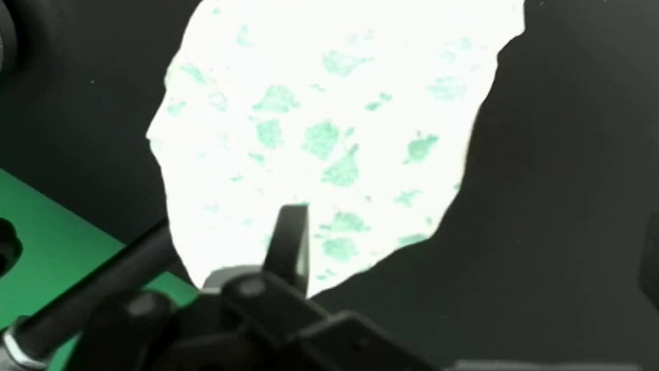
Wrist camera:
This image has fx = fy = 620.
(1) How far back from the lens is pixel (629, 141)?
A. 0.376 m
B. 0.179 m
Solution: A
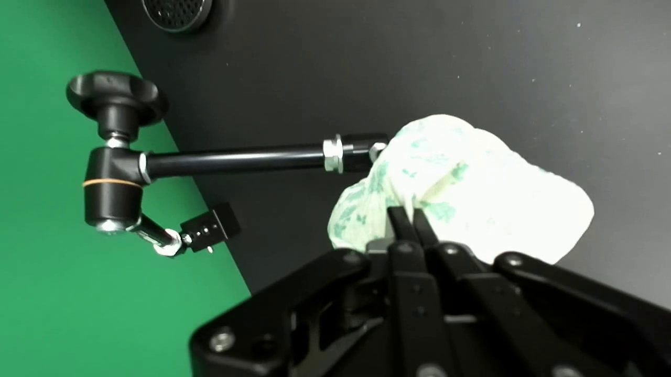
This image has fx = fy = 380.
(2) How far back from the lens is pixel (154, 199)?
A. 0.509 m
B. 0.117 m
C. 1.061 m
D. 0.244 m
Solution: A
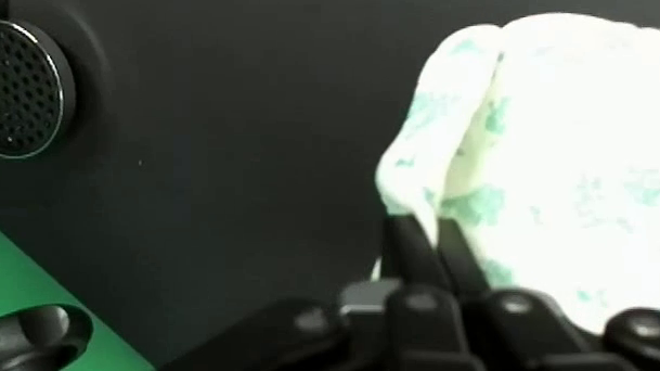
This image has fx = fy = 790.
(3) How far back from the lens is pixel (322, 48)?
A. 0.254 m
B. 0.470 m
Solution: B
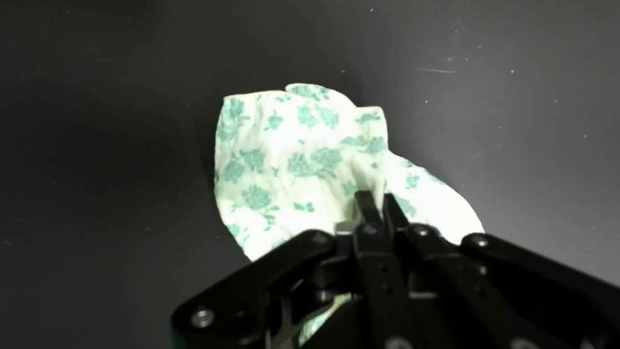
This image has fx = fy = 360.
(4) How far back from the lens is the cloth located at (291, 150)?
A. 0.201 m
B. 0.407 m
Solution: A
